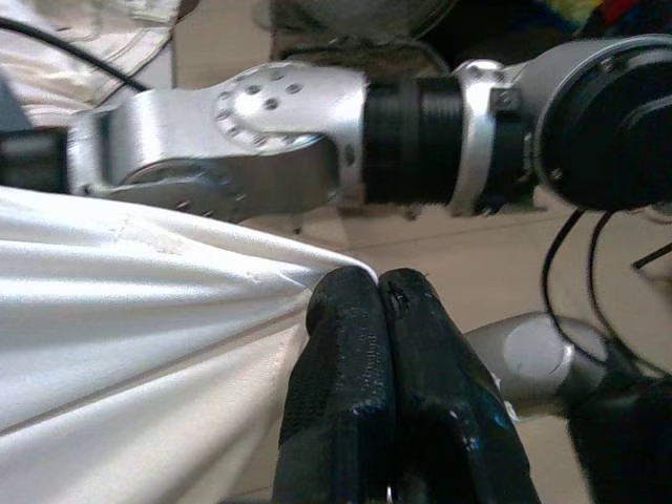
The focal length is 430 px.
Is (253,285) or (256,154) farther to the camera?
(256,154)

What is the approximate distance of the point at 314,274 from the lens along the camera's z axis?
10.3 centimetres

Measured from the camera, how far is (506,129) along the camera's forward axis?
176mm

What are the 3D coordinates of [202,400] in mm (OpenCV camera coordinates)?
(-30, 33, 95)

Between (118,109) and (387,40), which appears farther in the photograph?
(387,40)

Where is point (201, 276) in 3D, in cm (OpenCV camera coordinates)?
(-3.1, 0.5, 9.7)

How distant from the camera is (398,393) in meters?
0.061

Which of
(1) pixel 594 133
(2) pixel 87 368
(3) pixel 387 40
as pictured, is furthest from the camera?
(3) pixel 387 40

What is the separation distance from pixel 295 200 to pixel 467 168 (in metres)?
0.080

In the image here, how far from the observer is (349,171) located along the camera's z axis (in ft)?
0.630

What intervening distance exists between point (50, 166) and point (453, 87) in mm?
175

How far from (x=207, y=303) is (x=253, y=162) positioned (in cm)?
9.1

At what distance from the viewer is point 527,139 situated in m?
0.176

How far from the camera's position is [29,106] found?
358mm

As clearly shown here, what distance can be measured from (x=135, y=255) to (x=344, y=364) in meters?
0.060

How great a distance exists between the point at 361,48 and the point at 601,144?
970mm

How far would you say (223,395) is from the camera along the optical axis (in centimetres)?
9.6

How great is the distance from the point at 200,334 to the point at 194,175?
9.3 cm

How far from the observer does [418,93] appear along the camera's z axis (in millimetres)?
183

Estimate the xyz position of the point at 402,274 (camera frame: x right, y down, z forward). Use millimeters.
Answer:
(14, 4, 89)

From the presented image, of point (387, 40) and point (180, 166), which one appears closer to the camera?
point (180, 166)

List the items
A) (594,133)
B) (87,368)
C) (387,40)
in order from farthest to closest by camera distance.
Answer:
(387,40) > (594,133) > (87,368)

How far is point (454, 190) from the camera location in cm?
19.3
